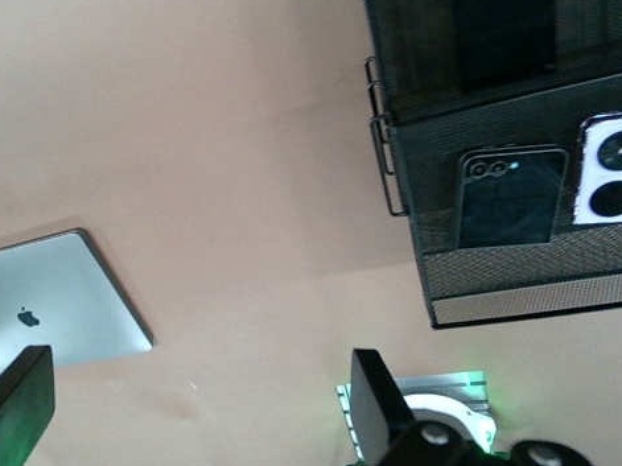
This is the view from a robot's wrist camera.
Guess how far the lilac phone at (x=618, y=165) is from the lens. Roughly 352 millimetres
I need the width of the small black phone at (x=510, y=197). Roughly 71 millimetres
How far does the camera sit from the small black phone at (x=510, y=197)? Roughly 372 millimetres
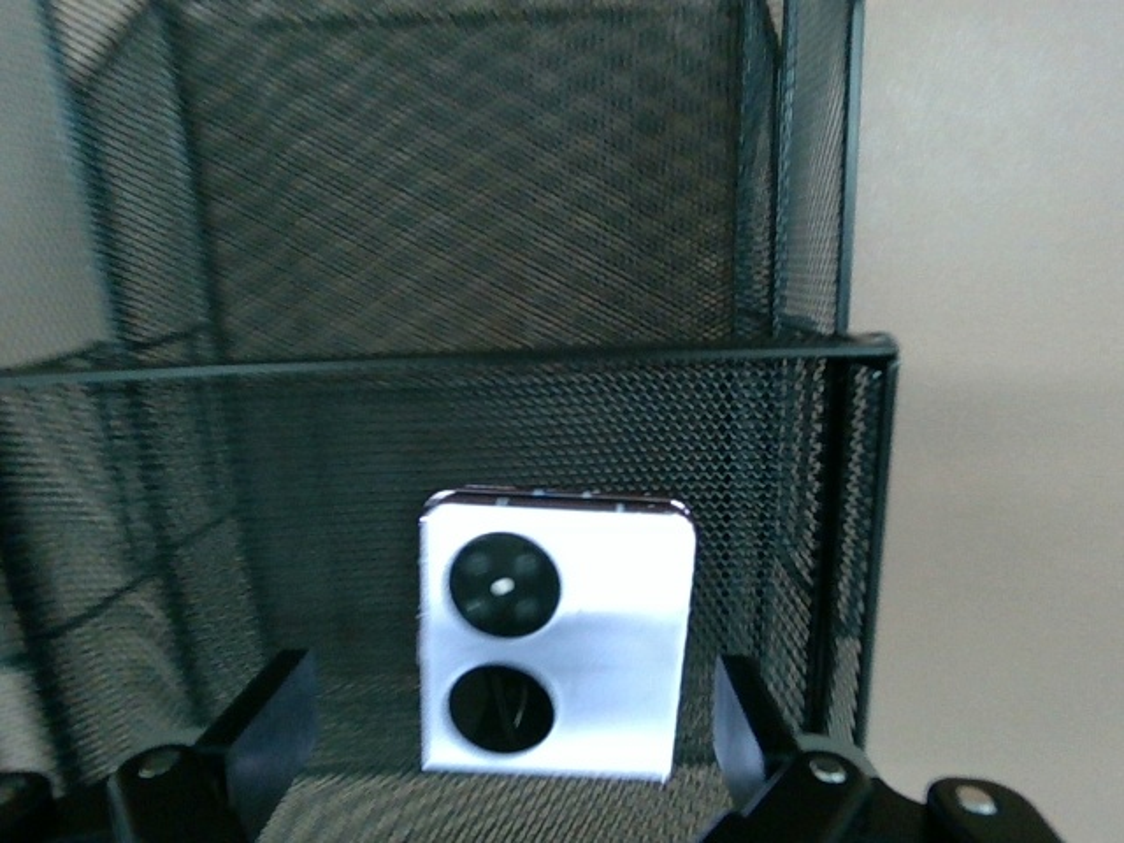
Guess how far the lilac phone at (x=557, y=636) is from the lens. Roughly 193 millimetres
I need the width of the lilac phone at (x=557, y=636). Roughly 76 millimetres
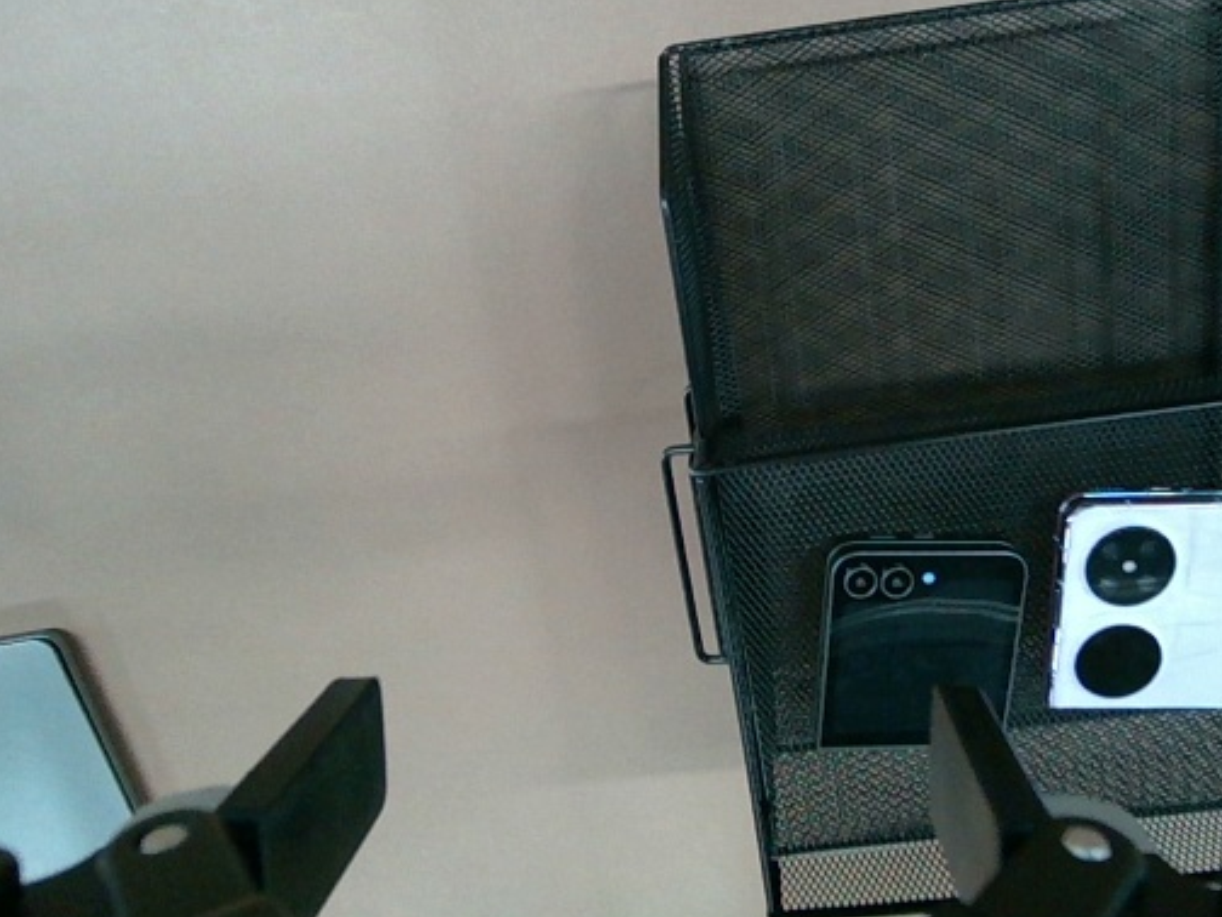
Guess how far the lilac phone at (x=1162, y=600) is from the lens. Roughly 337 millimetres
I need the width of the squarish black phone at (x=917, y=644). Roughly 70 millimetres
